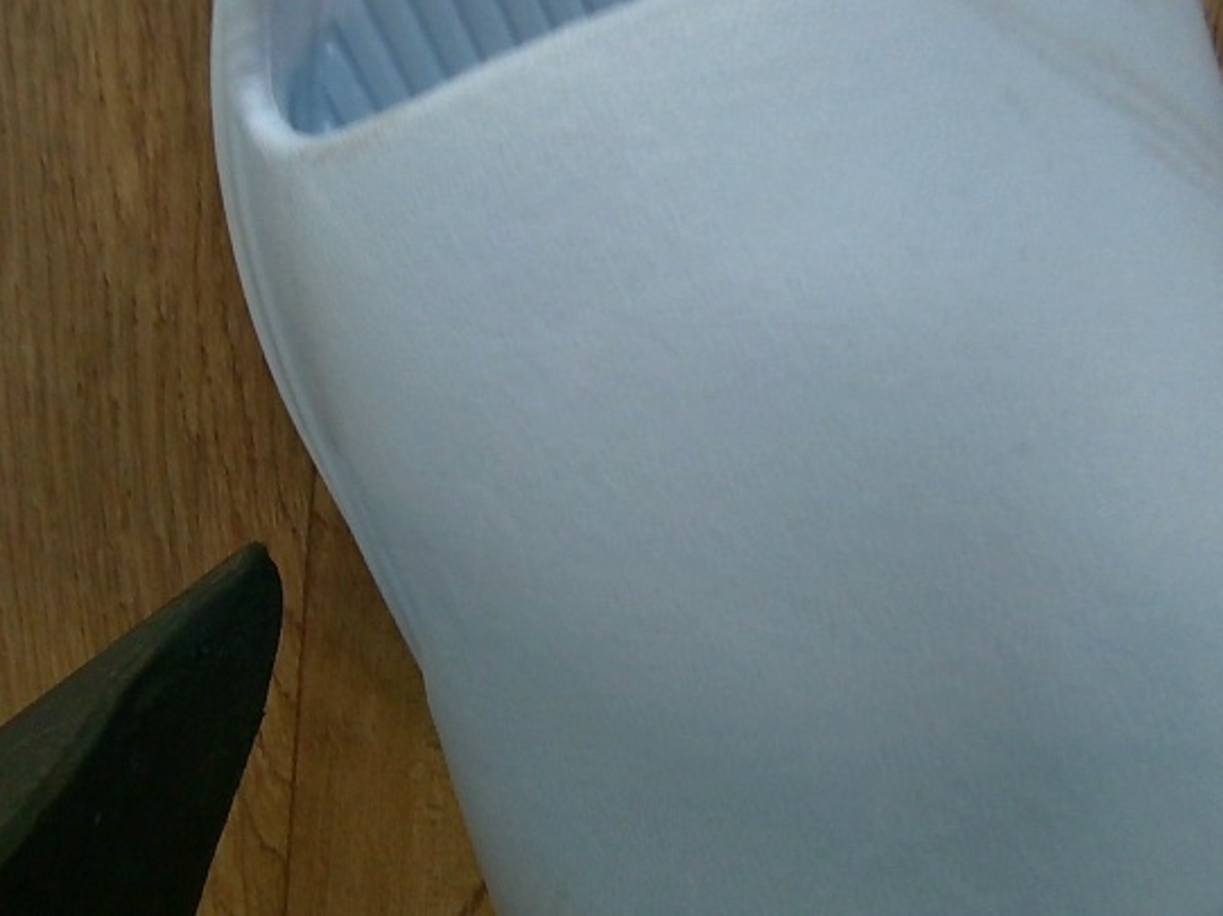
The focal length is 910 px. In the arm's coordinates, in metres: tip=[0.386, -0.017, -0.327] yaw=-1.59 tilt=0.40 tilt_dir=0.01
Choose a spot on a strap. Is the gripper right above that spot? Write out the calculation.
Strap: at (785, 467)
Where the gripper would land: (635, 576)
Offset right in the image ≈ 0.007 m
Offset up in the image ≈ 0.020 m
Image right, in the arm's axes = (cos(yaw), sin(yaw)) = (cos(-1.59), sin(-1.59)) = (-0.019, -1.000)
Image up, in the arm's axes = (-sin(yaw), cos(yaw)) = (1.000, -0.019)
Move = offset right × image right + offset up × image up = 0.007 × (-0.019, -1.000) + 0.020 × (1.000, -0.019) = (0.020, -0.007) m
New position = tip + move = (0.386, -0.017) + (0.020, -0.007) = (0.406, -0.024) m
Length of the move = √(0.020² + (-0.007)²) = 0.021 m
Lined up (within 0.02 m)? 0.021 ≥ 0.02, so no
